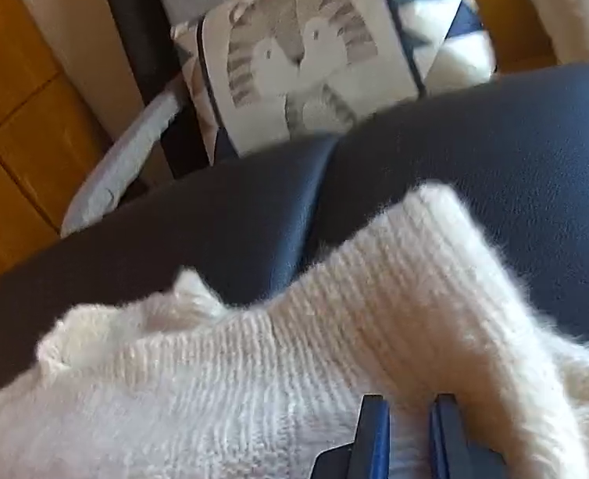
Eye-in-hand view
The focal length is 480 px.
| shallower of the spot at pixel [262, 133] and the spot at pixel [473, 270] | The spot at pixel [473, 270]. |
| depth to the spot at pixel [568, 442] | 0.083 metres. |
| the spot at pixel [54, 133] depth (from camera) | 1.189 metres. |
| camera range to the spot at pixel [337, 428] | 0.125 metres. |
